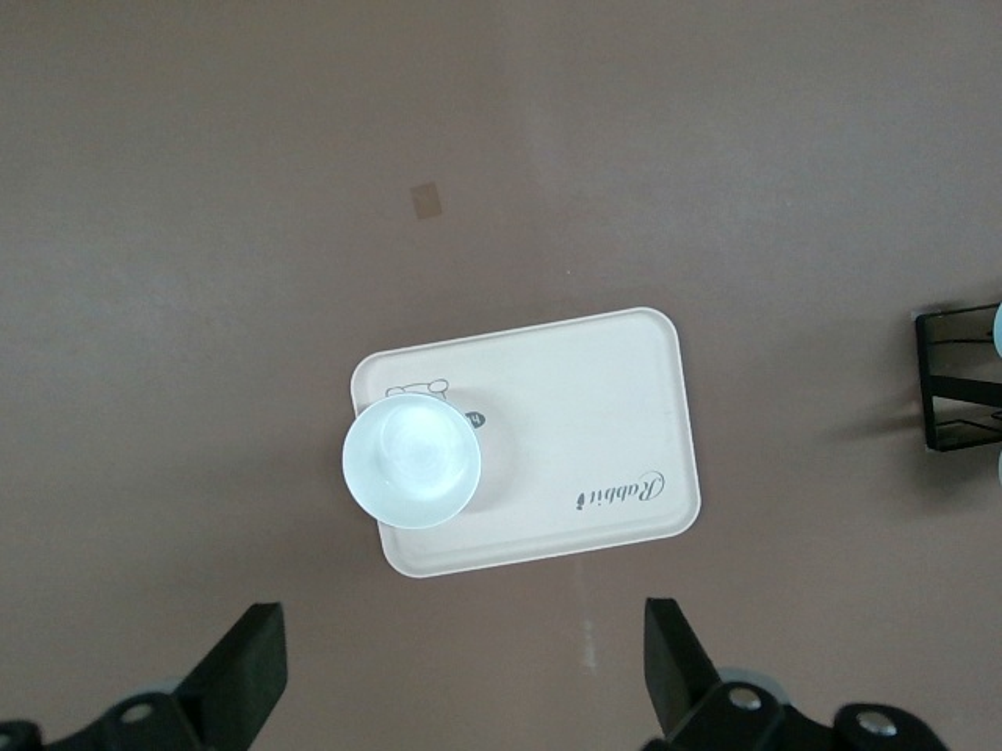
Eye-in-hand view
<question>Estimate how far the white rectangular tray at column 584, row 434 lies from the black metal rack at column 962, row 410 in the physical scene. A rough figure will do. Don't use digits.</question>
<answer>Three hundred fifty-eight millimetres</answer>
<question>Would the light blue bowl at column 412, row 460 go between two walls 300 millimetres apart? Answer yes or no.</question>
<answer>Yes</answer>
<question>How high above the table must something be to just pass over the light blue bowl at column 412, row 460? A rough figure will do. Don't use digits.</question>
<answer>Forty-seven millimetres</answer>
